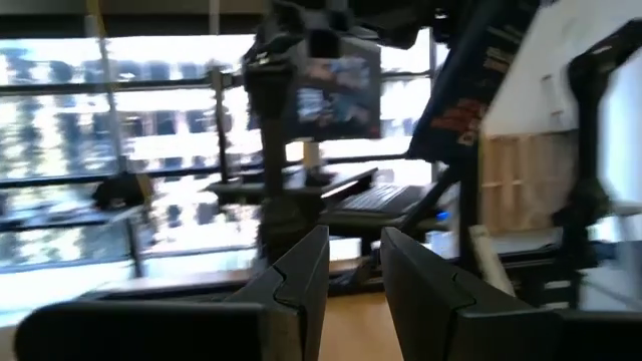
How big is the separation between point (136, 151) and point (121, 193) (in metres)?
1.212

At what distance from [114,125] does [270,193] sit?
10.052 ft

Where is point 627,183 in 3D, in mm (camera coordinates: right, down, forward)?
(2540, -4, 2685)

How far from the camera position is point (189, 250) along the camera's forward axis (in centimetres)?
311.5

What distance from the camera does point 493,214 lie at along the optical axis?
3.574 m

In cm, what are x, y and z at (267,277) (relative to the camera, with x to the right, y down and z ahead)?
(-1.2, 2.0, 6.9)

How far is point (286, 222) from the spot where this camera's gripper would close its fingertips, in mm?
464

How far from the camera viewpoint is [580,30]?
2.985 metres

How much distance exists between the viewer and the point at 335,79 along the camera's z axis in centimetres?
106.4

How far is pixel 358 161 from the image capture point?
11.528 ft

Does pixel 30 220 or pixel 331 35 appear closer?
pixel 331 35

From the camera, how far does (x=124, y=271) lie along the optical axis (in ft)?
9.416

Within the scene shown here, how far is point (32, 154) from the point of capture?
113.68 inches

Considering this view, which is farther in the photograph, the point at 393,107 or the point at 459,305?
the point at 393,107

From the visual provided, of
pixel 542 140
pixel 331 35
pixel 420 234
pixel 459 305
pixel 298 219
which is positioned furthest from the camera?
pixel 542 140

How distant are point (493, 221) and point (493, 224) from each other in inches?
1.33

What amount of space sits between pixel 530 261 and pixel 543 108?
3358 mm

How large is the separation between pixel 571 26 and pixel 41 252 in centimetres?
533.8

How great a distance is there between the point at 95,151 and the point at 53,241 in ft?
2.932

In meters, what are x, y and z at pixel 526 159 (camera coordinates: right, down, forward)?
(2.164, -0.252, 3.446)

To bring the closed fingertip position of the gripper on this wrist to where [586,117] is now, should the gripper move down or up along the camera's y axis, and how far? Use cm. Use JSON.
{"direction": "up", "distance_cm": 13.8}

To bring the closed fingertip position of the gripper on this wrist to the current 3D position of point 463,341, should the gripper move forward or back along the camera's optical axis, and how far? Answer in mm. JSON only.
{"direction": "back", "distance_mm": 55}

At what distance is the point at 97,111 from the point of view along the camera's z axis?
9.607 ft

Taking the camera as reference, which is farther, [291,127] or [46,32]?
[46,32]

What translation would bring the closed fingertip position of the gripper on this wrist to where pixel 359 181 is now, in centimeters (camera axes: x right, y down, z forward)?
(12.1, -2.8, 109.1)

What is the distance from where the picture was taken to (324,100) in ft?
3.387

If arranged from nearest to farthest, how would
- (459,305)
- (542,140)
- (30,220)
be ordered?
(459,305)
(30,220)
(542,140)
